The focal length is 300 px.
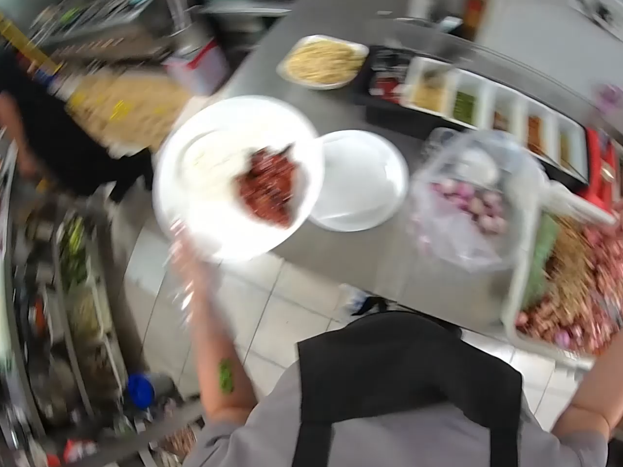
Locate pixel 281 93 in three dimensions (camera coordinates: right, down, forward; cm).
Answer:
(-7.5, -33.2, 65.3)

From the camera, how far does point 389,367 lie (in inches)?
10.09

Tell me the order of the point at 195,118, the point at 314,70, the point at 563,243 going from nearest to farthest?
the point at 563,243 < the point at 195,118 < the point at 314,70

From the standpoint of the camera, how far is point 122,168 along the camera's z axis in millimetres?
1657

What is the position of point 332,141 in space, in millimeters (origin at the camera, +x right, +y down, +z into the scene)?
(36, -167, 522)

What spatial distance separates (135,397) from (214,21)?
6.727 ft

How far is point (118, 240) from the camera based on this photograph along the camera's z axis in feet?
5.017

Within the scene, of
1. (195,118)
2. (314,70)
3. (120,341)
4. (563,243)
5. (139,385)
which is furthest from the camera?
(120,341)

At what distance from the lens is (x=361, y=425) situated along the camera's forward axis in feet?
0.675

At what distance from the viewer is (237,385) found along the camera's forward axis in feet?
1.236

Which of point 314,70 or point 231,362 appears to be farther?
point 314,70

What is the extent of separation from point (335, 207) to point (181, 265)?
25.6 cm

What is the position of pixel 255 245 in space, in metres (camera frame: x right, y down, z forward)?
(-0.079, 0.016, 0.418)

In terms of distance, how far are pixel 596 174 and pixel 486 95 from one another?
26.7 centimetres

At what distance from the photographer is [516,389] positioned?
209 millimetres

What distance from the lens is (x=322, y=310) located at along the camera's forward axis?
48.33 inches

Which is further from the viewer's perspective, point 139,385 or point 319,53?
point 139,385

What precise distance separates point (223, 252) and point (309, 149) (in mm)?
196

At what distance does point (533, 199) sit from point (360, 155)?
0.295m

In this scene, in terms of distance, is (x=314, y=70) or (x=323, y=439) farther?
(x=314, y=70)

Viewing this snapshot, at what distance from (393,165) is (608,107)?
0.498 m

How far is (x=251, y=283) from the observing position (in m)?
1.373

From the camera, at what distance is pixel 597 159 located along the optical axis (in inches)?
14.14
